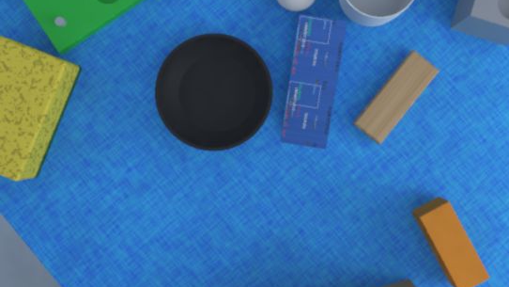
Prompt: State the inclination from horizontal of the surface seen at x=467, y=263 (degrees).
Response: about 0 degrees

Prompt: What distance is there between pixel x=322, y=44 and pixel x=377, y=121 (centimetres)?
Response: about 9 centimetres

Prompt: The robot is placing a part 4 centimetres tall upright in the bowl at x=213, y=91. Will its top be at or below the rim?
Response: no

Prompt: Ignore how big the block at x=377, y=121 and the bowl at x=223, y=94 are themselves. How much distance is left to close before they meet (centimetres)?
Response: about 8 centimetres

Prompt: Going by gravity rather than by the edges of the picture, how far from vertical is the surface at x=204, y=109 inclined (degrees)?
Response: about 90 degrees

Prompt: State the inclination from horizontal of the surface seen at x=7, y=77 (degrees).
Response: about 0 degrees

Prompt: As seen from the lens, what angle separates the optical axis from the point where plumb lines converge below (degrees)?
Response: about 4 degrees

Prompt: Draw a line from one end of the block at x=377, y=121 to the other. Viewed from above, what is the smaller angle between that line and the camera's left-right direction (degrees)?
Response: about 51 degrees

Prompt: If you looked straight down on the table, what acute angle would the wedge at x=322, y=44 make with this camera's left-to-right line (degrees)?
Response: about 81 degrees

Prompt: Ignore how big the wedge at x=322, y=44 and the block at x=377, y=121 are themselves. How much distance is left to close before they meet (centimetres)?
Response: about 2 centimetres

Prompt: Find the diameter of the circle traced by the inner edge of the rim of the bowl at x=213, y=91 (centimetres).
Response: about 10 centimetres

